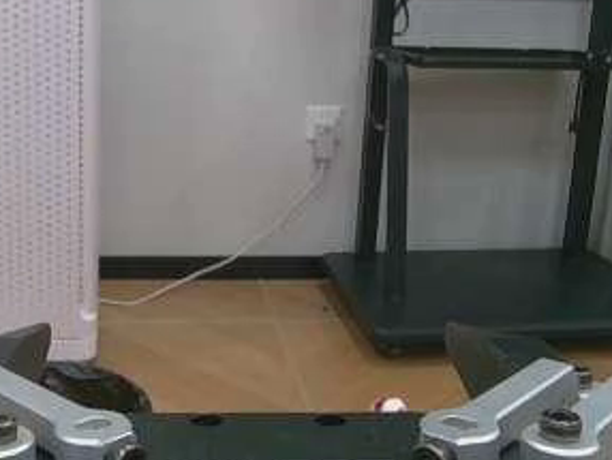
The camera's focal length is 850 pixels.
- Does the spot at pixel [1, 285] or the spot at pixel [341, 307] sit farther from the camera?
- The spot at pixel [341, 307].
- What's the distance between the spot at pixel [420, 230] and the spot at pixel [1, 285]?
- Straight line: 1.08 m.
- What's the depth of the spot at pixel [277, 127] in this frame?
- Looks like 1.99 m.
